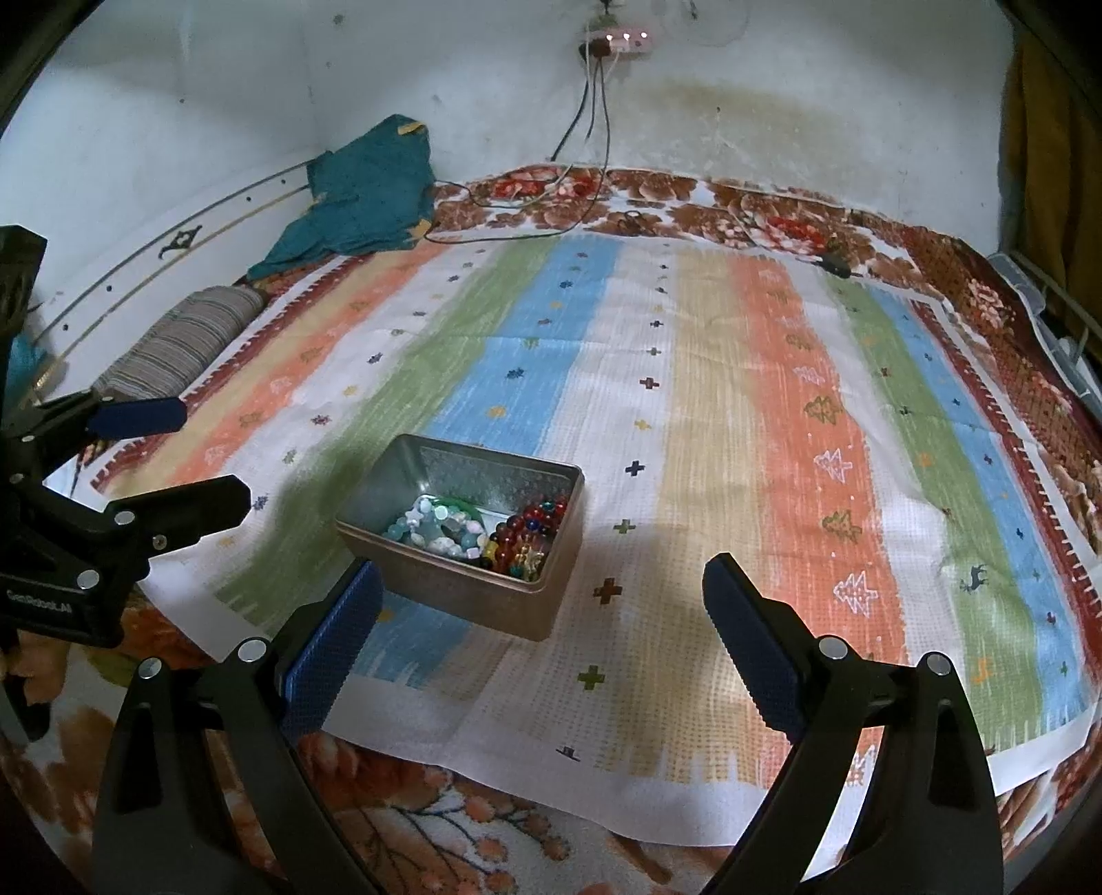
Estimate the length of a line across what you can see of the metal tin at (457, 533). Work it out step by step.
Physical size: about 11.0 cm
Edge pixels: (435, 607), (484, 448)
Apparent size = sqrt((484 - 435)^2 + (607 - 448)^2) = 166 px
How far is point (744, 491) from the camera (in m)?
0.318
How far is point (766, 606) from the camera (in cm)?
8.2
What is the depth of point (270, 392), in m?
0.463
